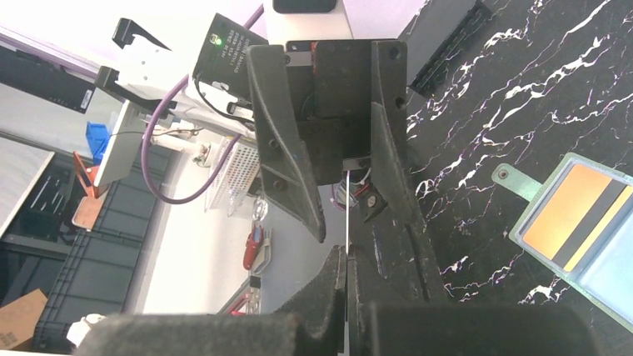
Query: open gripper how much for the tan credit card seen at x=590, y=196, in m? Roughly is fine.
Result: 0.05 m
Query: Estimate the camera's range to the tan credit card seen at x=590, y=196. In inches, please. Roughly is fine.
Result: 12 in
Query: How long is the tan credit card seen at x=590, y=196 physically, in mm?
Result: 85 mm
